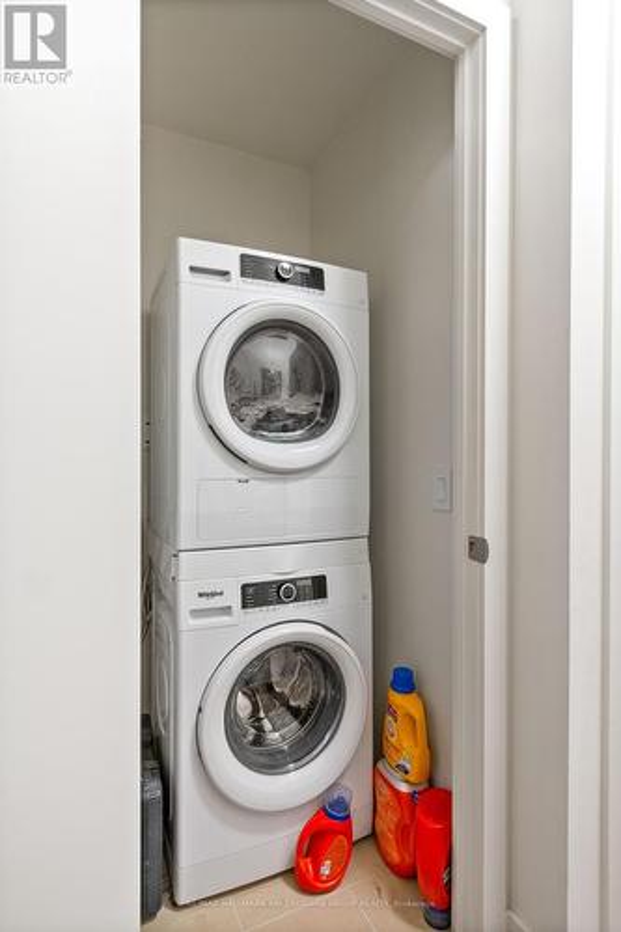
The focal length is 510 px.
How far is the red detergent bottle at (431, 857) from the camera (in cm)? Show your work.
Edges: (435, 786), (434, 929)
Actual span: about 36.2 cm
Span in pixels = sqrt((435 - 434)^2 + (929 - 786)^2) = 143 px
Distance = focal length * actual span / span in pixels = 510 * 36.2 / 143 = 129.1 cm
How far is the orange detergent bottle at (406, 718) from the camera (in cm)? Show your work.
Edges: (400, 664), (409, 785)
Actual span: about 35.9 cm
Span in pixels = sqrt((409 - 400)^2 + (785 - 664)^2) = 121 px
Distance = focal length * actual span / span in pixels = 510 * 35.9 / 121 = 151.3 cm
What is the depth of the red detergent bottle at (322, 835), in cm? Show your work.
Edges: (338, 788), (320, 894)
Actual span: about 30.1 cm
Span in pixels = sqrt((338 - 320)^2 + (894 - 788)^2) = 108 px
Distance = focal length * actual span / span in pixels = 510 * 30.1 / 108 = 142.1 cm
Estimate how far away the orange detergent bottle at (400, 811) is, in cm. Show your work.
Edges: (381, 758), (410, 878)
Actual span: about 35.4 cm
Span in pixels = sqrt((410 - 381)^2 + (878 - 758)^2) = 123 px
Distance = focal length * actual span / span in pixels = 510 * 35.4 / 123 = 146.8 cm
